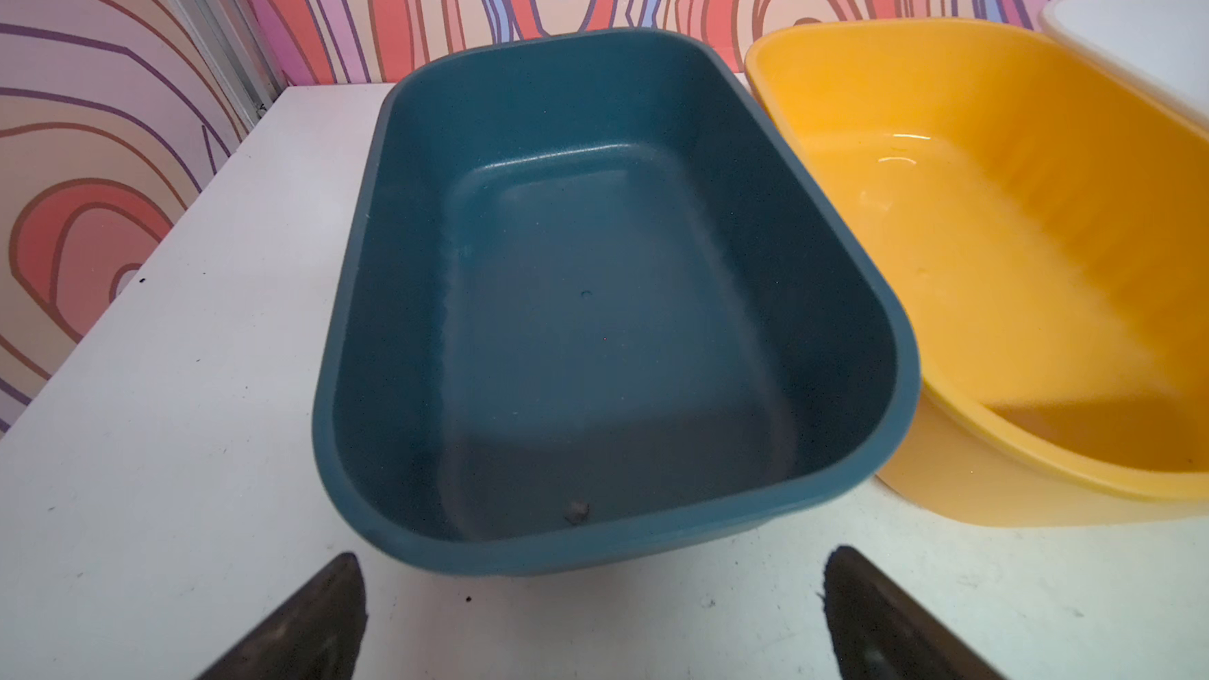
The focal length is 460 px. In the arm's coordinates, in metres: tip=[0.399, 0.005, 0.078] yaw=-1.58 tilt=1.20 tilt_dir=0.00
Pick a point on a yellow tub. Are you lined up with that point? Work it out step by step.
Yellow tub: pixel (1038, 205)
Where the gripper would land if lowered vertically: (589, 645)
Error right in the image ~ 0.234 m
Error up in the image ~ 0.173 m
Image right, in the arm's axes = (cos(yaw), sin(yaw)) = (cos(-1.58), sin(-1.58)) = (-0.009, -1.000)
Image up, in the arm's axes = (-sin(yaw), cos(yaw)) = (1.000, -0.009)
Move = error right * image right + error up * image up = 0.234 * (-0.009, -1.000) + 0.173 * (1.000, -0.009) = (0.171, -0.236) m
Target = tip + move = (0.399, 0.005) + (0.171, -0.236) = (0.570, -0.231) m
Length of the move = sqrt(0.171**2 + (-0.236)**2) = 0.291 m
Lined up (within 0.02 m)? 0.291 >= 0.02, so no
